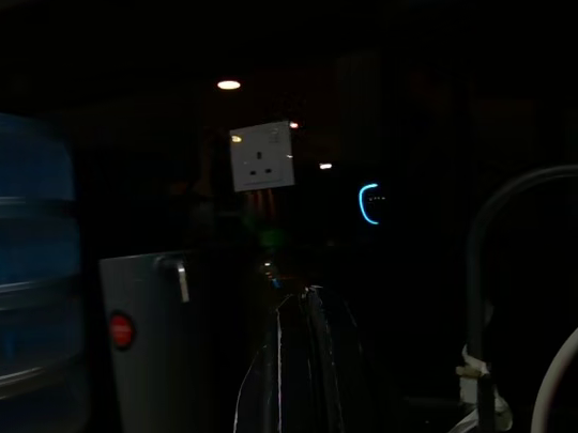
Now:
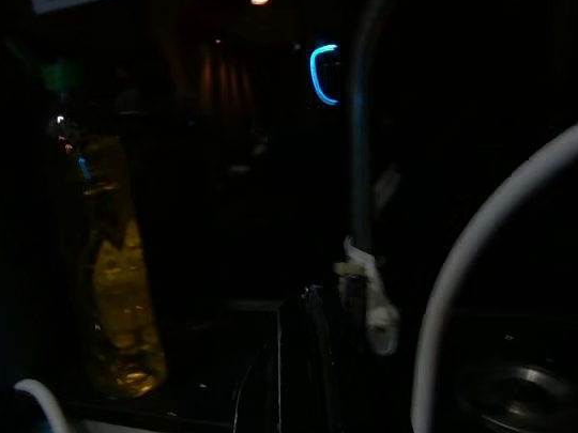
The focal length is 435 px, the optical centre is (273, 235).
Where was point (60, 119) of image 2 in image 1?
[267, 264]
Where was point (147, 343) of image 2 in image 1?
hidden
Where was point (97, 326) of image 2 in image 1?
hidden
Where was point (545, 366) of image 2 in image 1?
out of view
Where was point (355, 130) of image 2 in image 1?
[473, 281]
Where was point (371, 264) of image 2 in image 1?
[484, 368]
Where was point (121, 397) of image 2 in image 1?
out of view
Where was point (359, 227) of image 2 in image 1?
[475, 342]
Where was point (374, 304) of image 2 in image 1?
[496, 393]
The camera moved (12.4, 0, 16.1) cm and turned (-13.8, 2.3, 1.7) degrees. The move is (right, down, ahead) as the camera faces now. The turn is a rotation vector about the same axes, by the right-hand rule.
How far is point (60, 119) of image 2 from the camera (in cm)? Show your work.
Match in image 1: (267, 264)
Lens distortion: small
Without the rotation = (267, 264) rotated by (13.8, -2.3, -1.7) degrees = (249, 159)
Disparity in x = 249 - 60 = 189 px
Pixels from centre = 249 - 273 = -24 px
Depth = (focal length × move right - pixels from centre × move ahead) / disparity = (435 × 12.4 - (-24) × 16.1) / 189 = (5394 - (-386.4)) / 189 = 5780.4 / 189 = 30.6 cm
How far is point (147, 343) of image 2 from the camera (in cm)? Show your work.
Match in image 1: hidden, so can't triangulate
Depth by eye ≈ 34.9 cm
